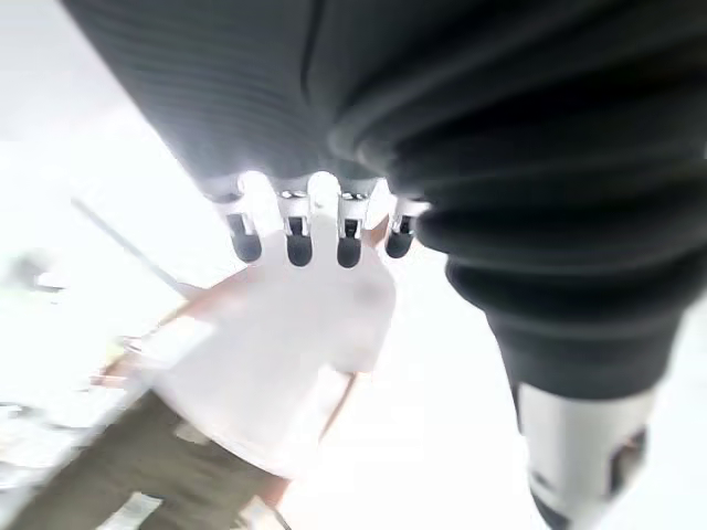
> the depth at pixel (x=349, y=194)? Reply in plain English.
The camera is 145 millimetres from pixel (x=349, y=194).
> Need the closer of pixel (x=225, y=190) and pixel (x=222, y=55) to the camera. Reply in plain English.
Pixel (x=222, y=55), it seems.
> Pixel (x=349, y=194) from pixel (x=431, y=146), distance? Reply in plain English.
Around 79 millimetres.
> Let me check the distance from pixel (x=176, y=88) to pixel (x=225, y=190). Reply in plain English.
Straight line: 44 millimetres.
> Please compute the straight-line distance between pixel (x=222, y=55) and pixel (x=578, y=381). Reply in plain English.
About 101 millimetres, straight-line.
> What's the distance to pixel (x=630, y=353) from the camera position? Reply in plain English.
The camera is 75 millimetres from pixel (x=630, y=353).
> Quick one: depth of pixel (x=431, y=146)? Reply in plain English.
Roughly 69 millimetres from the viewpoint.
